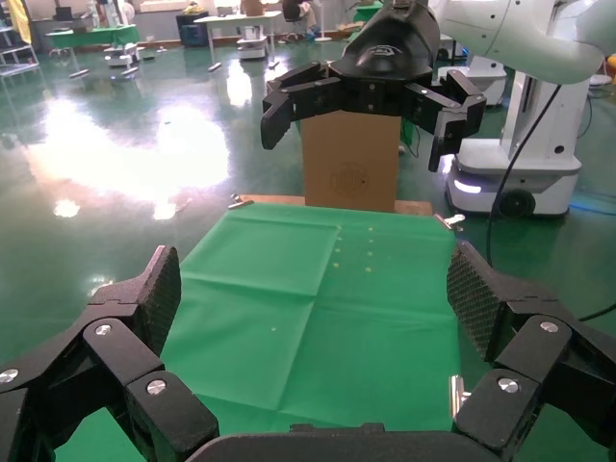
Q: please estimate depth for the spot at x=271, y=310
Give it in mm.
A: 779
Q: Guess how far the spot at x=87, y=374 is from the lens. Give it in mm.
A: 97
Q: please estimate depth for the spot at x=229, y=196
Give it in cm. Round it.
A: 254
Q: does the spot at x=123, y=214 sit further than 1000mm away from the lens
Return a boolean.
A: True
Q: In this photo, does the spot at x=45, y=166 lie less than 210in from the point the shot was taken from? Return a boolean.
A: True
